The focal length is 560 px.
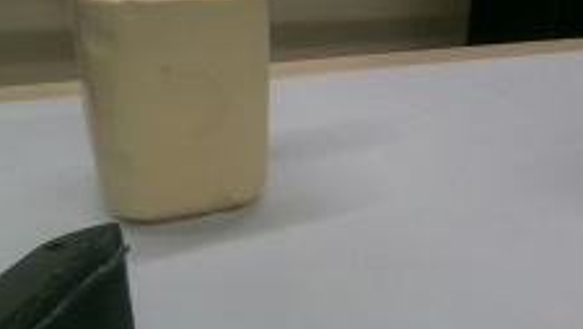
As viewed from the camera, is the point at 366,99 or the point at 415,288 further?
the point at 366,99

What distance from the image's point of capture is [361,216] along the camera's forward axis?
29.8 cm

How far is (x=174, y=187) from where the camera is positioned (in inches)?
10.89

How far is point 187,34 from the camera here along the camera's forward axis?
24.3 cm

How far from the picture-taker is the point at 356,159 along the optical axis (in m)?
0.358

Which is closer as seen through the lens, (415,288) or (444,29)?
(415,288)

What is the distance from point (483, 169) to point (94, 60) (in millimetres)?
234

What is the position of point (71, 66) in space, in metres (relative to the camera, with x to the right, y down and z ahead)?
(-0.552, -0.245, 1.488)

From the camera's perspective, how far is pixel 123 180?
269mm

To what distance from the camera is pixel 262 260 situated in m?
0.263

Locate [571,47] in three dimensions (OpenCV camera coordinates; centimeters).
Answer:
(35.7, -14.9, 70.1)

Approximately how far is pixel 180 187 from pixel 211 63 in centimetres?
6.4

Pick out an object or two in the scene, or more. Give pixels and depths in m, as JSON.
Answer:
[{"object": "cup", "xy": [169, 102], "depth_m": 0.254}]

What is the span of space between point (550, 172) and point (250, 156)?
0.197 meters

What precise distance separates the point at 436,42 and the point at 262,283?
188.0 centimetres

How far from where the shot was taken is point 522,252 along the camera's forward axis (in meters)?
0.272

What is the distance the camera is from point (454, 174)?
343 millimetres

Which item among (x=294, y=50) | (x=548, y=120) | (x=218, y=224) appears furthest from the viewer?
(x=294, y=50)
